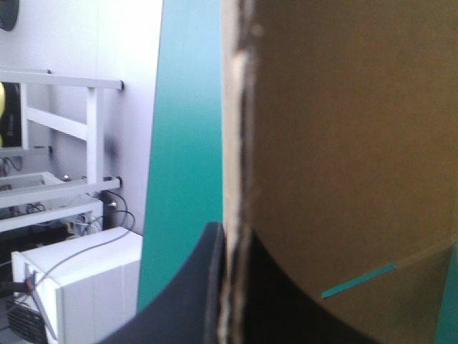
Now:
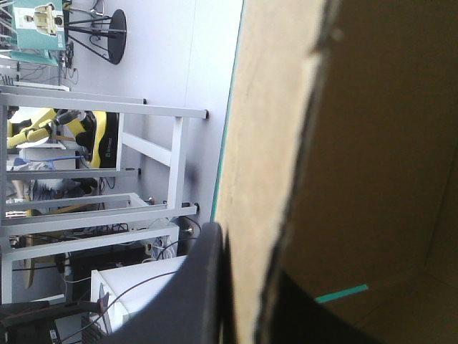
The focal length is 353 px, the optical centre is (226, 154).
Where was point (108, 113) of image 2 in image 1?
[6, 84]
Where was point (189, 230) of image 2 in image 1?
[113, 204]
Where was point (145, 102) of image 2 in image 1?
[50, 73]
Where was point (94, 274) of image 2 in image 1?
[16, 256]
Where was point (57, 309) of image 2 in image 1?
out of view
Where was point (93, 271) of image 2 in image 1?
[14, 253]
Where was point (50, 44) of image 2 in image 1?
out of view
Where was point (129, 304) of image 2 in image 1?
[59, 278]
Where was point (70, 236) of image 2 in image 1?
out of view
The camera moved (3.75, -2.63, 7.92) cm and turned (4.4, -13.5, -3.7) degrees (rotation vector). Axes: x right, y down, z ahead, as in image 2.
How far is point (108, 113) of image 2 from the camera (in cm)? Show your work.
Match in image 1: (6, 84)
Lens distortion: small
Without the rotation = (6, 84) rotated by (-4.4, 13.5, 3.7) degrees = (114, 108)
Parallax in x = 114 - 108 = 6 px, too small to triangulate
Depth by eye ≈ 320.0 cm
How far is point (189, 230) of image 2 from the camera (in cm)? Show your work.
Match in image 1: (113, 204)
Lens distortion: small
Without the rotation = (113, 204) rotated by (-4.4, 13.5, 3.7) degrees = (195, 225)
Parallax in x = 195 - 189 = 6 px, too small to triangulate
Depth by eye ≈ 225.3 cm
